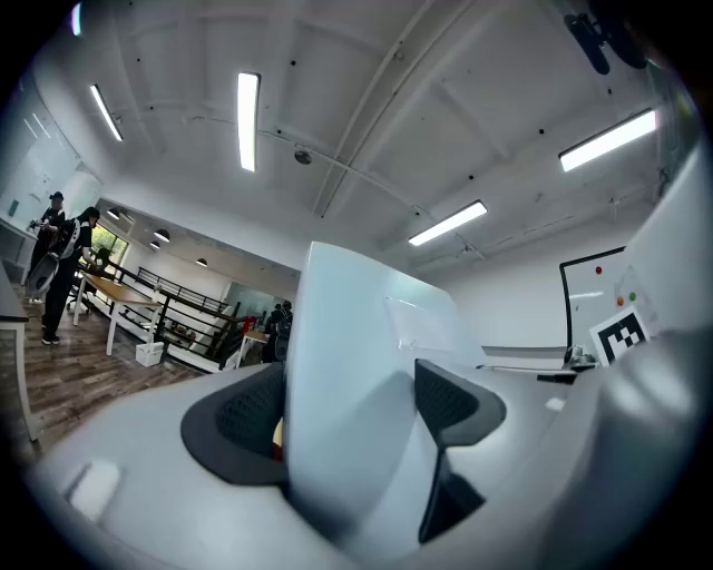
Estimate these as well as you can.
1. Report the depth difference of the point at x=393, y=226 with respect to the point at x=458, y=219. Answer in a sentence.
It's 1.44 m farther away.
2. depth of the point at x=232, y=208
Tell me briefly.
Approximately 2.69 m.
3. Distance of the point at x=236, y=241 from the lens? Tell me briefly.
Somewhere near 2.67 m.
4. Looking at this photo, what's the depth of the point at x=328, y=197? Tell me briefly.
Depth: 2.92 m.
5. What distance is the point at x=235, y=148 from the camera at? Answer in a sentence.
It's roughly 2.20 m from the lens.
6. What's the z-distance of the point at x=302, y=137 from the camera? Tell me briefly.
Looks like 1.95 m.
